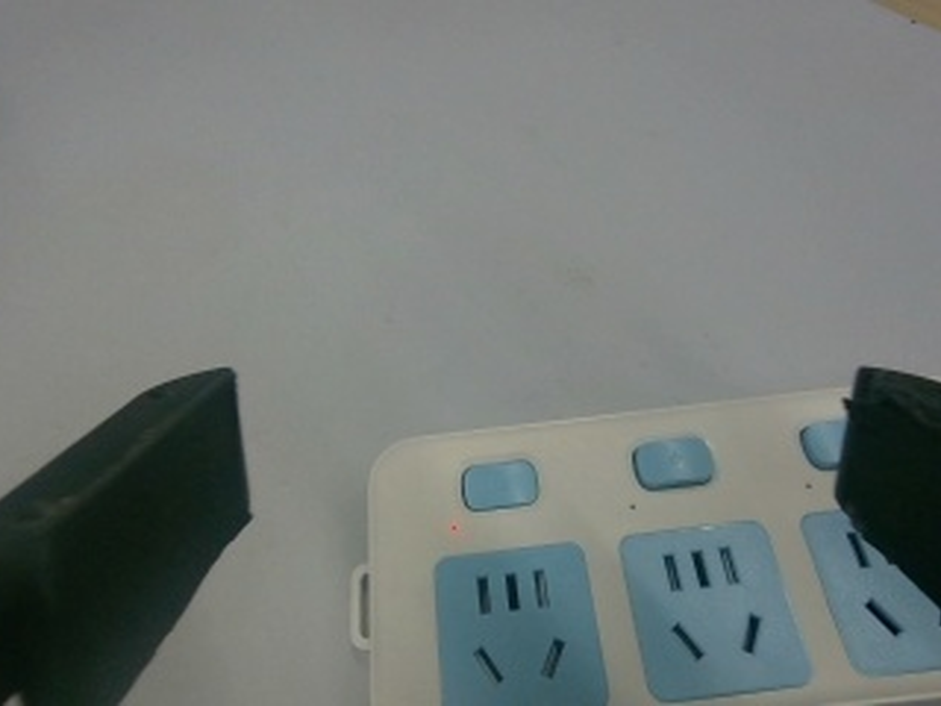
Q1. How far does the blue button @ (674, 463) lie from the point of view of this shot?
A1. The range from the camera to the blue button @ (674, 463) is 153mm.

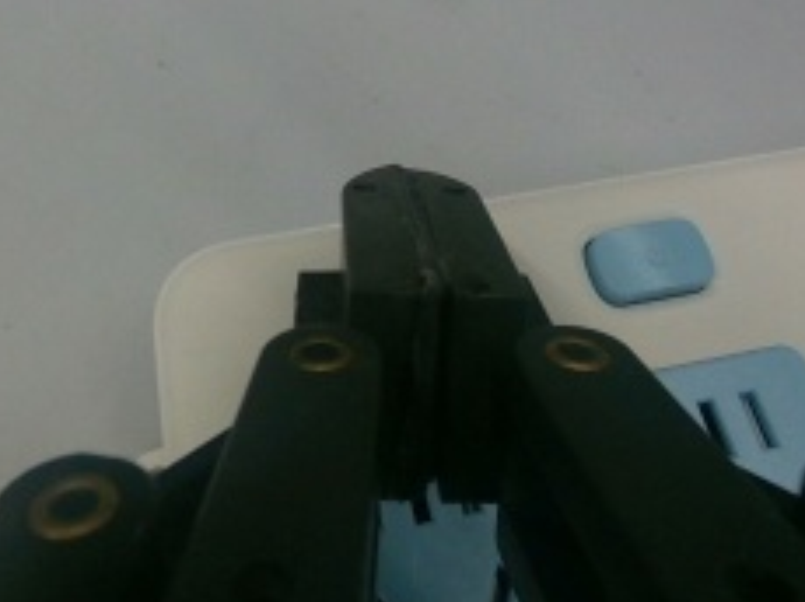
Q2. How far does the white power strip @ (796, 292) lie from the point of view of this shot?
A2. The range from the camera to the white power strip @ (796, 292) is 113mm.

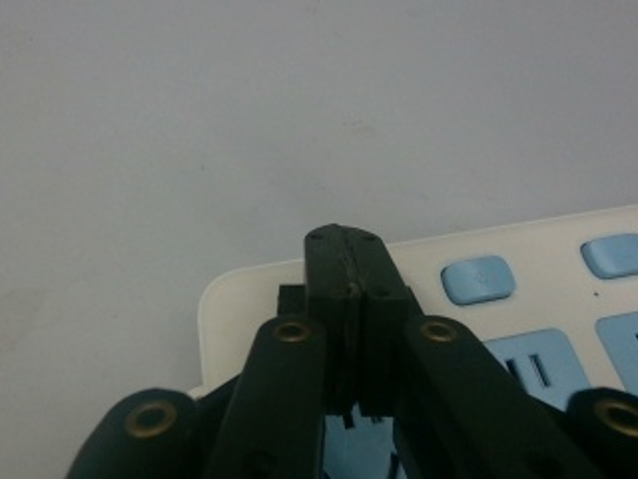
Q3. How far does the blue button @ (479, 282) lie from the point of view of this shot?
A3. The range from the camera to the blue button @ (479, 282) is 113mm.

